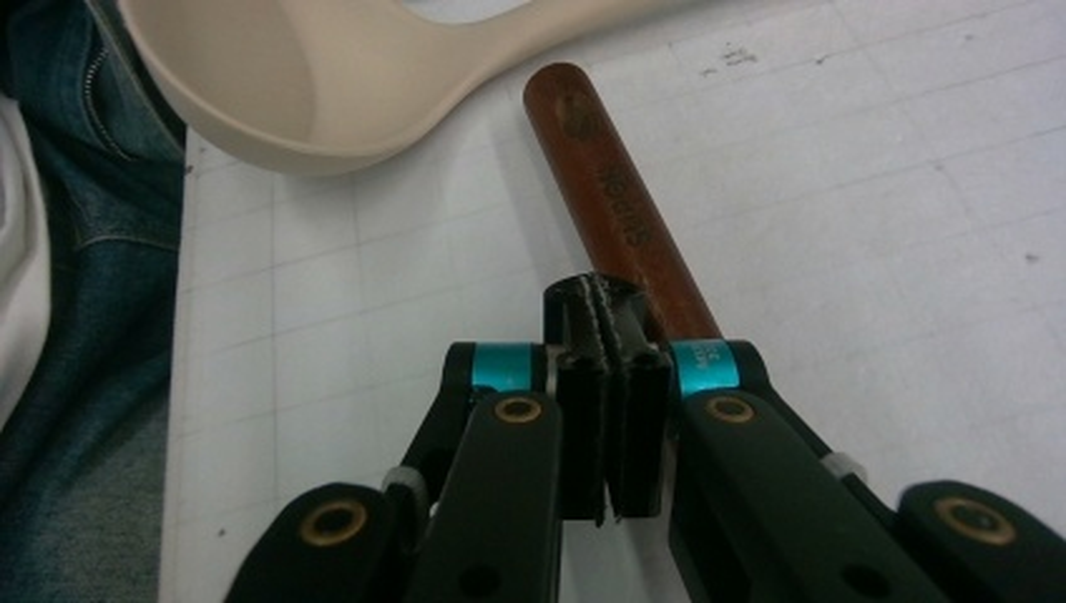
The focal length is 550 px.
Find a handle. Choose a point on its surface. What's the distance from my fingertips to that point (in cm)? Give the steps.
Where the fingertips would meet: at (576, 332), depth ≈ 11.2 cm
Handle: at (617, 189), depth ≈ 12.0 cm
Ahead = object depth - fingertip depth = 12.0 - 11.2 = 0.8 cm
Right of the fingertips ≈ 1.0 cm
Down from the fingertips ≈ -3.1 cm
Straight-line distance = √(ahead² + right² + down²) = √(0.8² + 1.0² + (-3.1)²) = 3.4 cm
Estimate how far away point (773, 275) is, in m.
0.124
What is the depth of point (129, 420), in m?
0.232
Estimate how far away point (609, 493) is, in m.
0.084
